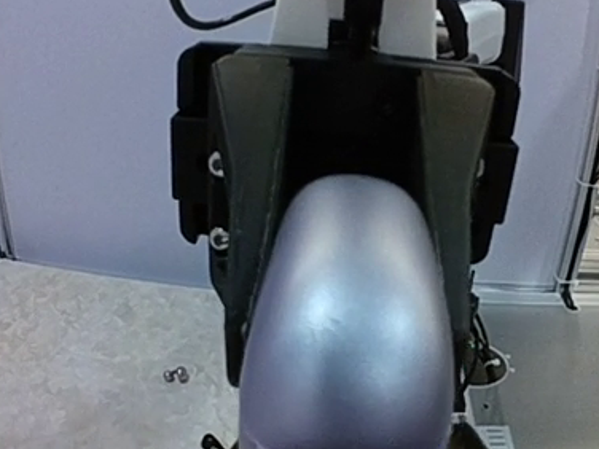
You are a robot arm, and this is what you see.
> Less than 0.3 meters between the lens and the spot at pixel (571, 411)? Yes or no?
No.
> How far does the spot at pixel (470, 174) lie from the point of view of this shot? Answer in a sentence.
The distance from the camera to the spot at pixel (470, 174) comes out to 0.106 meters.
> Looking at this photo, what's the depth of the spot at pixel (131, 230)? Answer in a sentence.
From the viewpoint of this photo, the spot at pixel (131, 230) is 0.915 meters away.
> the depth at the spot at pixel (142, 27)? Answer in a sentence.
In this image, the depth of the spot at pixel (142, 27) is roughly 0.770 meters.
